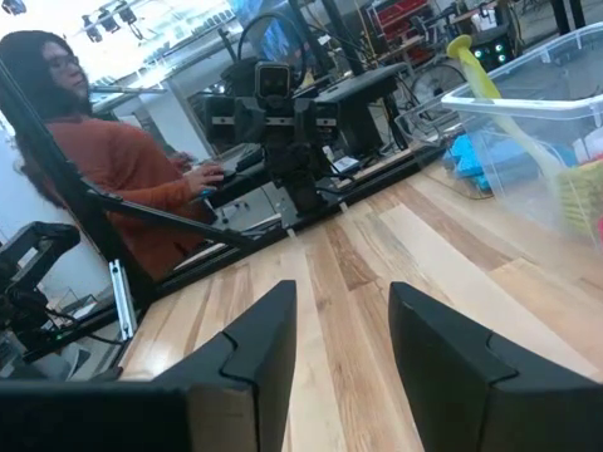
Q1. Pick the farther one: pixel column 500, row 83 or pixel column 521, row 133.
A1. Pixel column 500, row 83.

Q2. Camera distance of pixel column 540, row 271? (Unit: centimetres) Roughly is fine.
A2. 36 centimeters.

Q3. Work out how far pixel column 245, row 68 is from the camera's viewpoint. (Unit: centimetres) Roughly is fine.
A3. 61 centimeters.

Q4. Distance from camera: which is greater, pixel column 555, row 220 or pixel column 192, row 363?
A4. Pixel column 555, row 220.

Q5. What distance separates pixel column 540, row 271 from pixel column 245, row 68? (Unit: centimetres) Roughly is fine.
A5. 48 centimeters.

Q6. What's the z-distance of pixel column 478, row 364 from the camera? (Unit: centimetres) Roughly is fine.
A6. 6 centimeters.

